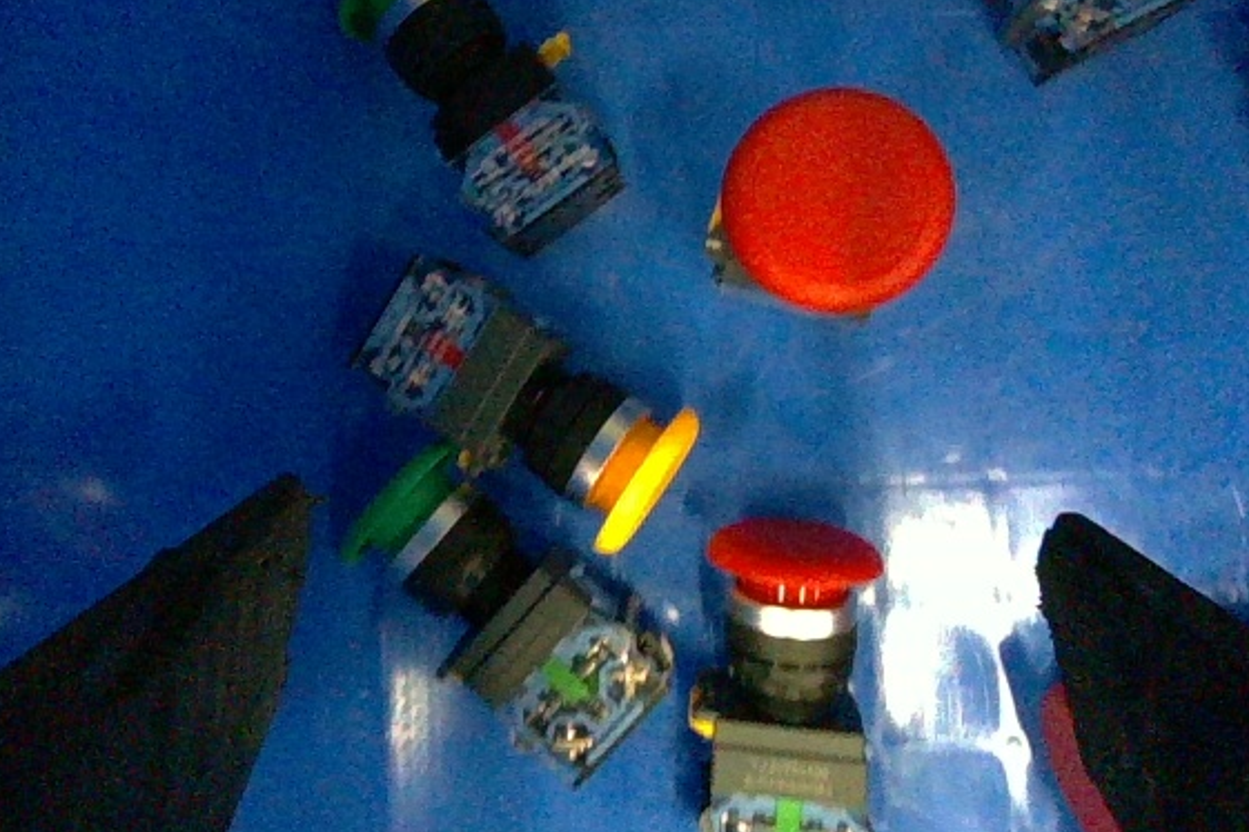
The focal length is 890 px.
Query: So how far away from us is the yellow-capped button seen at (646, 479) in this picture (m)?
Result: Roughly 0.185 m
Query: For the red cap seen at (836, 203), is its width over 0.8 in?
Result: Yep
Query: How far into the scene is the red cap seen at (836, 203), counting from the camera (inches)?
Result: Roughly 5.6 in
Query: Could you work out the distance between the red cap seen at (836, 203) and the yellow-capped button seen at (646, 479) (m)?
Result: Roughly 0.073 m
